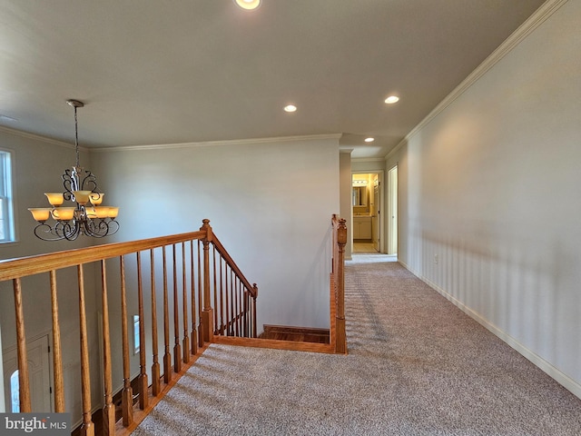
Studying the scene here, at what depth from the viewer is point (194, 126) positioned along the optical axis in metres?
3.61

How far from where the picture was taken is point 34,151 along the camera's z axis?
382cm

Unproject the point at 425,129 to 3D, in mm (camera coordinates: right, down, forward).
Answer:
(1848, -1213, 3463)

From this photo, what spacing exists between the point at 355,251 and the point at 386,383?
496 cm

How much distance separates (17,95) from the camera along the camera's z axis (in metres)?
2.57

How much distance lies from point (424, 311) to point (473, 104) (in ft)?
6.79

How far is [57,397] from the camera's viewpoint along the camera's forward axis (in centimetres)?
104

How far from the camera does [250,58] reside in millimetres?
2033

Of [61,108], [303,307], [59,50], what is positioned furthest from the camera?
[303,307]

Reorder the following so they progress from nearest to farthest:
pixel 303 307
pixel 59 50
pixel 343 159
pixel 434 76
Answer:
pixel 59 50 → pixel 434 76 → pixel 303 307 → pixel 343 159

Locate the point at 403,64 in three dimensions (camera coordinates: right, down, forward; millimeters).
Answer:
(945, -1287, 2113)

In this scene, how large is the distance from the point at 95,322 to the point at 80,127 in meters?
3.57

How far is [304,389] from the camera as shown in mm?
1533

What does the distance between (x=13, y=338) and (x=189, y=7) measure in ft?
15.9

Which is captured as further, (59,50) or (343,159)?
(343,159)

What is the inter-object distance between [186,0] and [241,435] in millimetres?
2380

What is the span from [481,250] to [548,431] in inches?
53.9

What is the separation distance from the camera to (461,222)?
2.61 m

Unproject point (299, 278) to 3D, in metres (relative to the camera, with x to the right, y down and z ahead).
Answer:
(0.14, 1.00, 4.19)

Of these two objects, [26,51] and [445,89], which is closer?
[26,51]

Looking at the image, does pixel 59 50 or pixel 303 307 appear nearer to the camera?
pixel 59 50

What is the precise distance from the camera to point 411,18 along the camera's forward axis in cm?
163

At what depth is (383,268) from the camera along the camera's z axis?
445 centimetres
